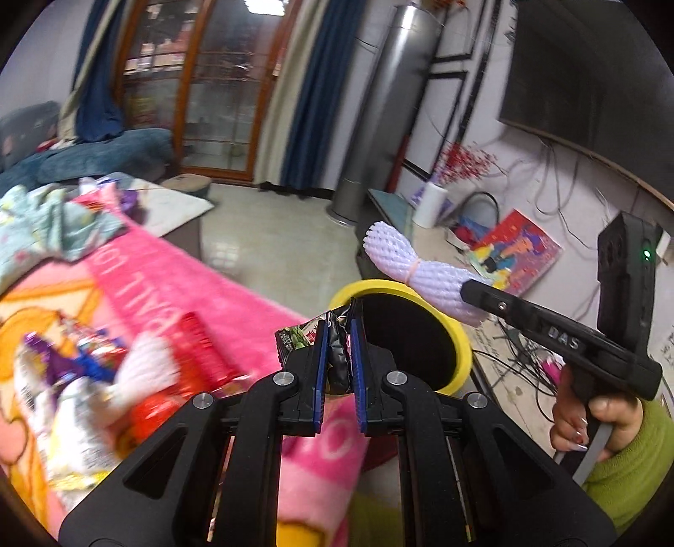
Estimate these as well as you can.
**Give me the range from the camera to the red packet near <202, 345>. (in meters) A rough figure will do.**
0.22 meters

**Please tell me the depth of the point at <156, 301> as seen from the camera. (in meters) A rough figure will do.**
0.27 meters

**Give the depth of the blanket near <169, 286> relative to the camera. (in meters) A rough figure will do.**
0.30 meters

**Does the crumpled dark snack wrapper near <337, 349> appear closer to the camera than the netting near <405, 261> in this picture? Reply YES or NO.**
YES

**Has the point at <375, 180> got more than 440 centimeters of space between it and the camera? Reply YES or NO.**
NO

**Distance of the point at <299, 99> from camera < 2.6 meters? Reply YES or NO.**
YES

